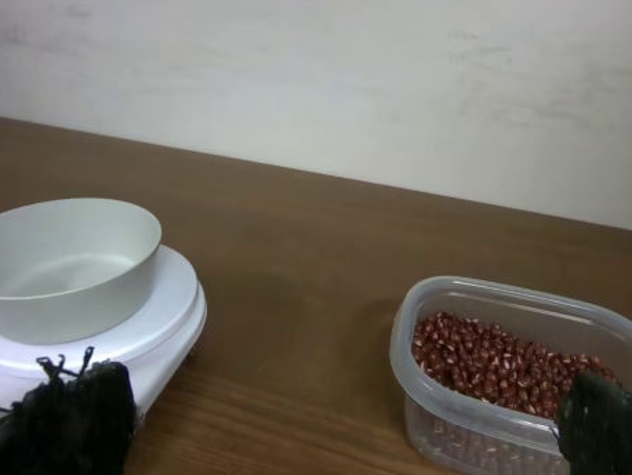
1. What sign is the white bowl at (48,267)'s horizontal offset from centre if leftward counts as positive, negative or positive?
positive
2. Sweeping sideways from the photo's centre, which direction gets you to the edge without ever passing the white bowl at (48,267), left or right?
right
